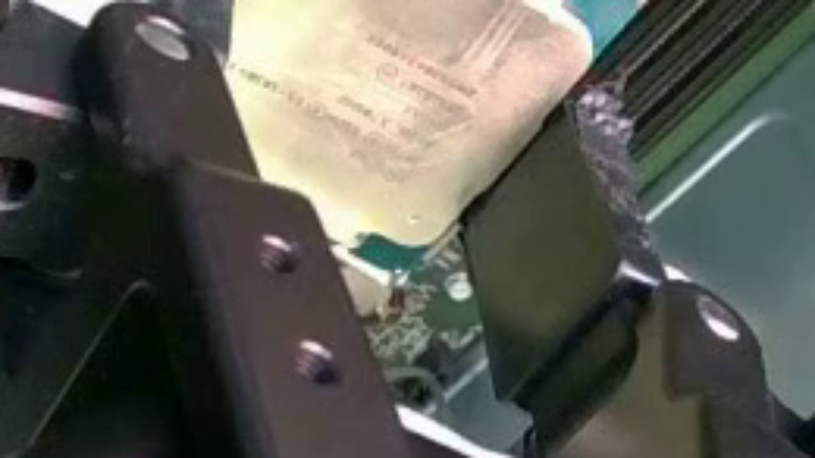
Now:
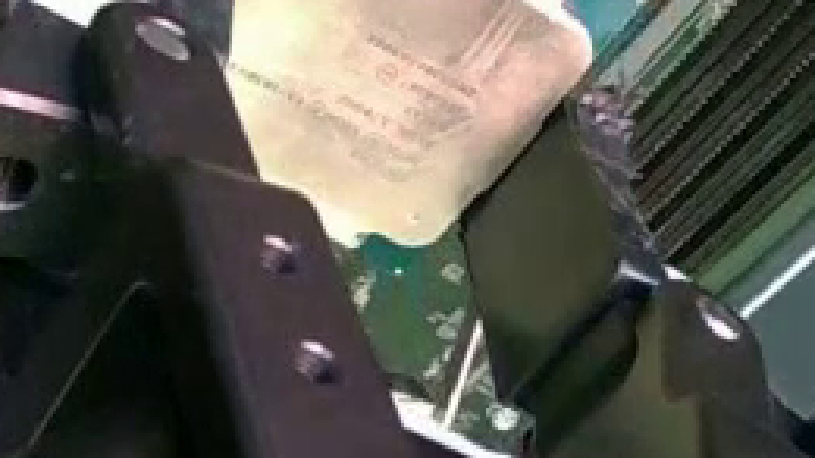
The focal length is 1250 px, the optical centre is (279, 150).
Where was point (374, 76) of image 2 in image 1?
moved
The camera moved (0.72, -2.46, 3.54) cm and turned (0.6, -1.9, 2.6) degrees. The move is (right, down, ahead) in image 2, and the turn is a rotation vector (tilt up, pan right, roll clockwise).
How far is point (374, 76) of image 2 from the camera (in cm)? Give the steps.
In image 1: it moved, so can't triangulate
Depth by eye ≈ 14.5 cm
